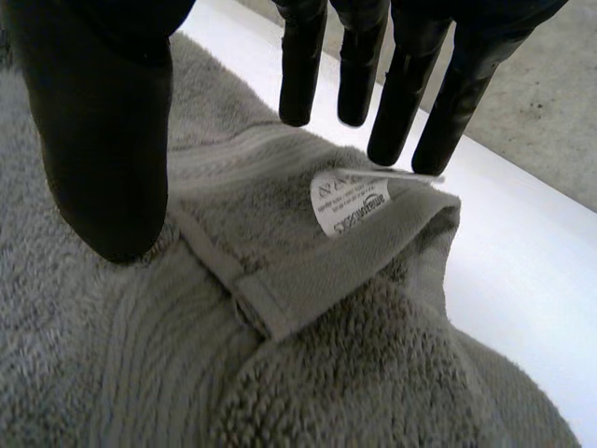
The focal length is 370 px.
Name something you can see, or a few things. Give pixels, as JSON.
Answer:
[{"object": "white label", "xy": [347, 201]}]

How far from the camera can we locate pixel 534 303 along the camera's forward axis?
0.257 meters

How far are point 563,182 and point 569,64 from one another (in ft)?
0.481

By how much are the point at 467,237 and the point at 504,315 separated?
0.072 metres

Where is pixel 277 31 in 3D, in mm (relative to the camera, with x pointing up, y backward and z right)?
(322, -621, -30)

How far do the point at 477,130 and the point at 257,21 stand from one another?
0.404 m

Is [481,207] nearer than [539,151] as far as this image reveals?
Yes

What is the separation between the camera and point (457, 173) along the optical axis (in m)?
0.383

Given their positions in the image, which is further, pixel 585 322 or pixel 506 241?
pixel 506 241

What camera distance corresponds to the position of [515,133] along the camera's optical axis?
501 mm

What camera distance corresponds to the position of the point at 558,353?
8.94 inches

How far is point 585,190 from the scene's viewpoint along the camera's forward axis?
471 mm

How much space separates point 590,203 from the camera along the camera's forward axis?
471mm

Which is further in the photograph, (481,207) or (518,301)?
(481,207)

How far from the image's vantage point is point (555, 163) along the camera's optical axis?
0.483m

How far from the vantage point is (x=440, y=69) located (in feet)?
1.743

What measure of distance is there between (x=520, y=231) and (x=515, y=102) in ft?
0.842

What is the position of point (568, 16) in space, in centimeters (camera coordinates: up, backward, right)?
(24.5, -43.7, 32.7)
